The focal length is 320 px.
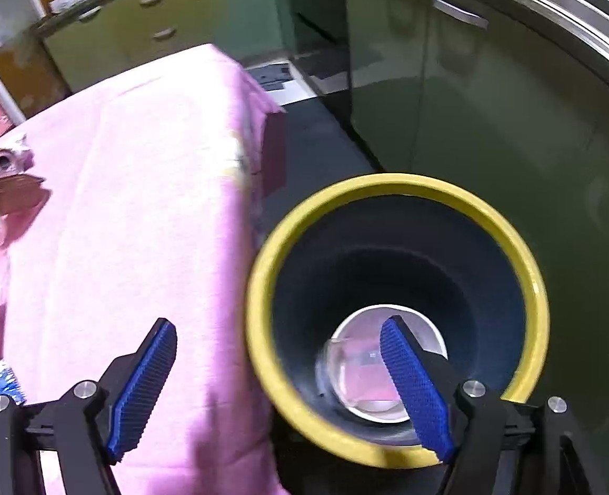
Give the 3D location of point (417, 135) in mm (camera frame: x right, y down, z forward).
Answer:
(297, -287, 773)

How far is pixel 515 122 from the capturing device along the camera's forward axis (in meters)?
0.429

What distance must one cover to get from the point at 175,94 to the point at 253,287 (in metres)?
0.226

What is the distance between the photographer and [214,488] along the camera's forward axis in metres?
0.127

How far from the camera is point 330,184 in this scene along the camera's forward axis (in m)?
1.161

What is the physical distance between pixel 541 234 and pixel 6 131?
1.796 meters

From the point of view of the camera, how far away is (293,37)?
1418mm

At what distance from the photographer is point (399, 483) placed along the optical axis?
640mm

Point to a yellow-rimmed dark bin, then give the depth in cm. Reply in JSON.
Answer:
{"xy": [382, 184], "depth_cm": 27.4}

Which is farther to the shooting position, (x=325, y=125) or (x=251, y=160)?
(x=325, y=125)

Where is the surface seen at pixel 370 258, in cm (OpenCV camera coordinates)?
(6.6, 1.1, 31.7)

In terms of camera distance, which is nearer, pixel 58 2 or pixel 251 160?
pixel 251 160

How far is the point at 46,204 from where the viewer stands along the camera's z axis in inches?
9.70

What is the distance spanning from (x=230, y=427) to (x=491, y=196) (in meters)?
0.625

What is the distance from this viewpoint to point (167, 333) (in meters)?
0.105

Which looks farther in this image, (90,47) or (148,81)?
(90,47)

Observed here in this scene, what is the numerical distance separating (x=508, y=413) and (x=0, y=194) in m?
0.384

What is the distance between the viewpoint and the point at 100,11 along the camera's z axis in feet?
3.527
